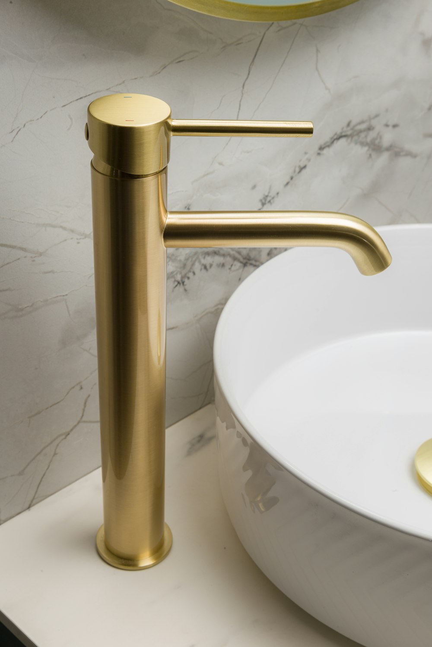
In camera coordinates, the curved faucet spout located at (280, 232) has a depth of 0.556 m.
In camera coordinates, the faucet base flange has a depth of 0.695 m.
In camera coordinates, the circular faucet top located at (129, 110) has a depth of 0.545 m.
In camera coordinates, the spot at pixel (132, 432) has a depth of 0.629 m.
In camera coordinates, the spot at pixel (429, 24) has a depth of 0.876 m.
